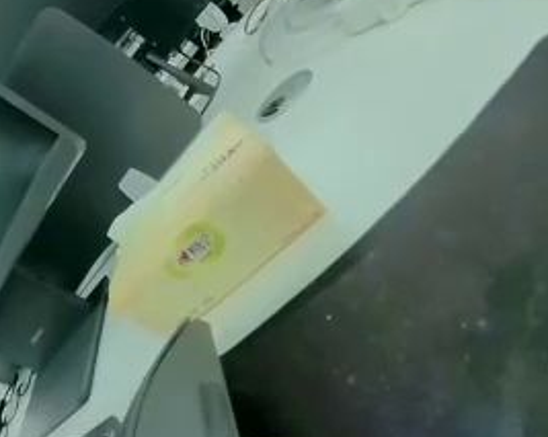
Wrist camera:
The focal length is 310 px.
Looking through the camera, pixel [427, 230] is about 118 millimetres away.
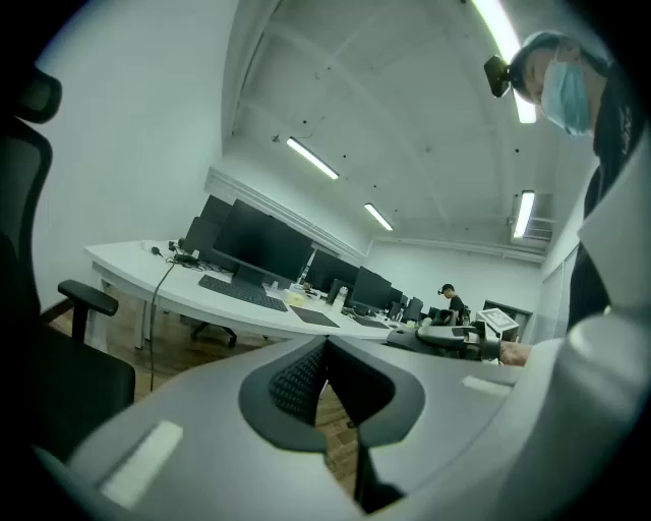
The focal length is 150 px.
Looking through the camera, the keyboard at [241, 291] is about 655 millimetres away.
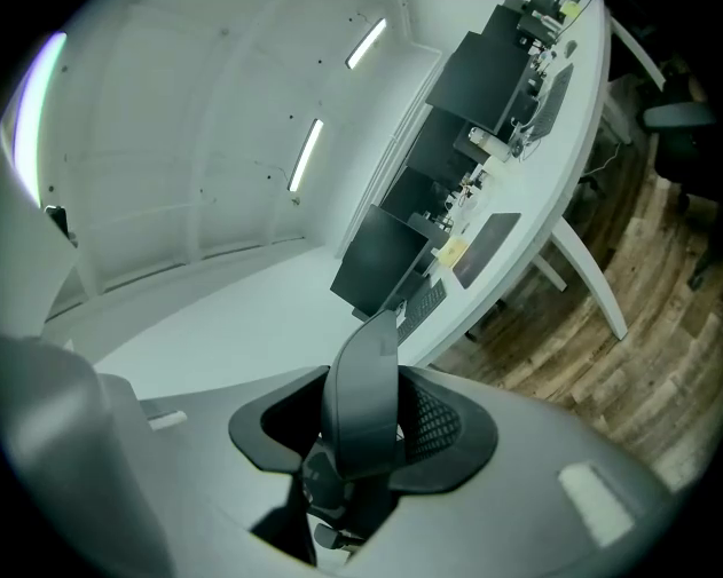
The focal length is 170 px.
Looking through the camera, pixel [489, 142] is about 511 millimetres away.
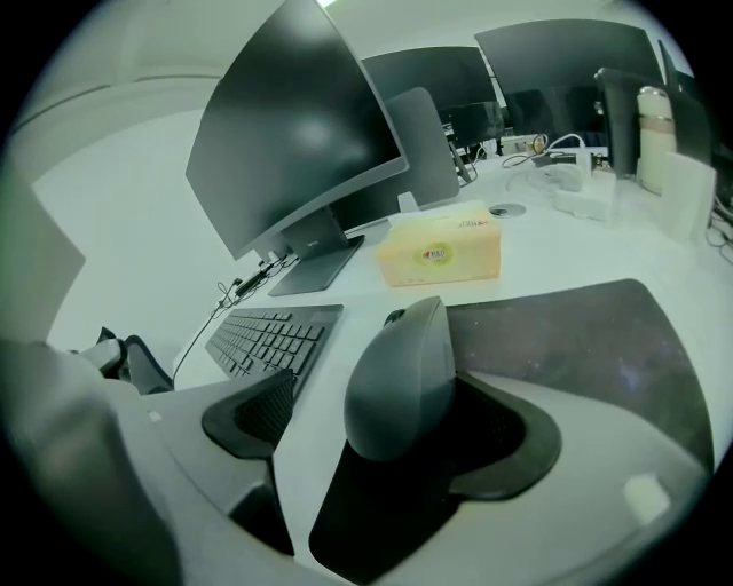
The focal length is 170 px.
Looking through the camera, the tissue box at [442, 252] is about 149 millimetres away.
